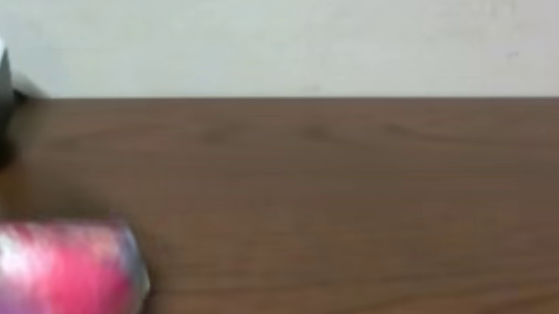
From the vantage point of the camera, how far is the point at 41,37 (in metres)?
0.557

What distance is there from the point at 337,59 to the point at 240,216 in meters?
0.241

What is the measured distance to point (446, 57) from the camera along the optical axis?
620 millimetres

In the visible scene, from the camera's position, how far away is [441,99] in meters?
0.633

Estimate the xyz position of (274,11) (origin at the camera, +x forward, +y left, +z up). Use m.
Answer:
(0.576, 0.007, 0.136)

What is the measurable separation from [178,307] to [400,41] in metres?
0.374

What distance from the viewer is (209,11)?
1.861ft

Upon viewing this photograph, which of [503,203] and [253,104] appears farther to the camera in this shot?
[253,104]

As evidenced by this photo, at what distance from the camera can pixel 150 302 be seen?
33.8cm

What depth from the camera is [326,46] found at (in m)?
0.598

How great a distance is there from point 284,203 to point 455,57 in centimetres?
27.4

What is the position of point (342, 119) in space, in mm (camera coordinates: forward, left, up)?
(581, -56, 35)

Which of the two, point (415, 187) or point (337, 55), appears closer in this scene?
point (415, 187)

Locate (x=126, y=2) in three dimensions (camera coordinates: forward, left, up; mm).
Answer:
(552, 144, 146)

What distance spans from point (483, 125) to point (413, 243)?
0.214 meters

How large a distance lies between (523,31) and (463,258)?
0.990ft

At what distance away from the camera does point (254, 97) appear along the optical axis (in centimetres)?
61.4

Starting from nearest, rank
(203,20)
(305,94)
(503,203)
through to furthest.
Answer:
(503,203) < (203,20) < (305,94)

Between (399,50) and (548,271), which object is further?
(399,50)

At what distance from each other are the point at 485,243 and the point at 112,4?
37.8 cm

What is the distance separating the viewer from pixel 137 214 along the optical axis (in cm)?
41.7

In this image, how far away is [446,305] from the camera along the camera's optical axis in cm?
36.1

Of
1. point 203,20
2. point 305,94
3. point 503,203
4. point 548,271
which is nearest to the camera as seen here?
point 548,271
